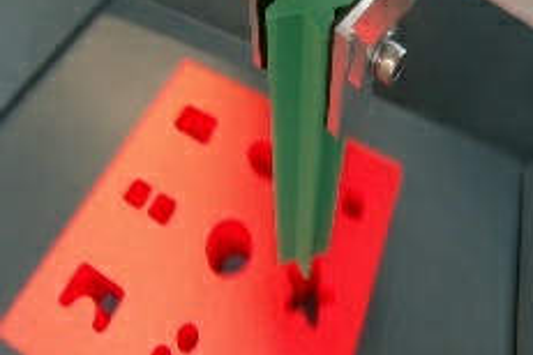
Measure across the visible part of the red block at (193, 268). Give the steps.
Actual size ≈ 22.9 cm
Endpoints: (79, 211), (353, 348)
Apparent size = sqrt((353 - 79)^2 + (348 - 211)^2) = 306 px
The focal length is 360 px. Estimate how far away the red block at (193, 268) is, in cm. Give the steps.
Distance = focal length * actual size / apparent size = 360 * 22.9 / 306 = 26.9 cm
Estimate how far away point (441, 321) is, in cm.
31.0
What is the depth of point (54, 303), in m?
0.26
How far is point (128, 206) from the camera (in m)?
0.29
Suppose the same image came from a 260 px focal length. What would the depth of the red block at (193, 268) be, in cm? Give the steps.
Distance = focal length * actual size / apparent size = 260 * 22.9 / 306 = 19.5 cm
